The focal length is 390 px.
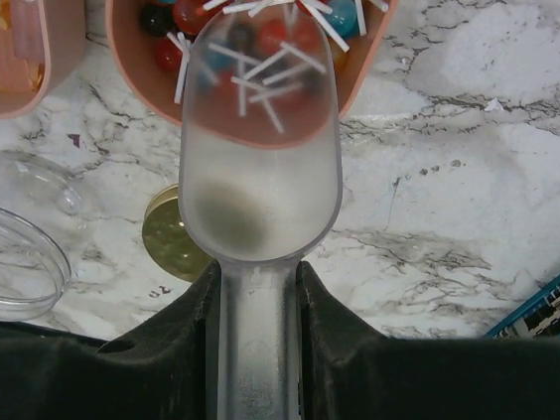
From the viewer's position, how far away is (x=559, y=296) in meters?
0.278

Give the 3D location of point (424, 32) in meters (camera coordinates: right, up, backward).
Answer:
(0.070, 0.086, -0.187)

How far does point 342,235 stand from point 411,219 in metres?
0.047

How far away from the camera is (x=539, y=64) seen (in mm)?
195

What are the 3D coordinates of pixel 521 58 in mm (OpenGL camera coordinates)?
(121, 76, -193)

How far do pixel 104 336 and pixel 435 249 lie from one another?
29.6 centimetres

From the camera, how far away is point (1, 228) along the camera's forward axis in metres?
0.275

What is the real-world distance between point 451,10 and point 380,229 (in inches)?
5.36

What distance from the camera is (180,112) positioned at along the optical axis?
0.177 meters

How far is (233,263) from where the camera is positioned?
0.128 m

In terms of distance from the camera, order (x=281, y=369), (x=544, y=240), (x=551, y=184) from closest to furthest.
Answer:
(x=281, y=369)
(x=551, y=184)
(x=544, y=240)

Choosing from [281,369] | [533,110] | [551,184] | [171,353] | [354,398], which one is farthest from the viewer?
[551,184]

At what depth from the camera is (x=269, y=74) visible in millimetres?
143

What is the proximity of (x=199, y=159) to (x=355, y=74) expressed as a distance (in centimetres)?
7.6

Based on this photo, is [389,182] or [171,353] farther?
[389,182]

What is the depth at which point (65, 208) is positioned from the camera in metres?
0.261

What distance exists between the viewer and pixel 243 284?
12.8 cm

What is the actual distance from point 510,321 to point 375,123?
21.7 centimetres

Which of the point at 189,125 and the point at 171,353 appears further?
the point at 189,125

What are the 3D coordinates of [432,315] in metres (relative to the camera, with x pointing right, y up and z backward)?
(0.127, -0.088, -0.320)

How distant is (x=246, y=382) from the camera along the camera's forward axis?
4.78 inches

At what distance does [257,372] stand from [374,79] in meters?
0.154
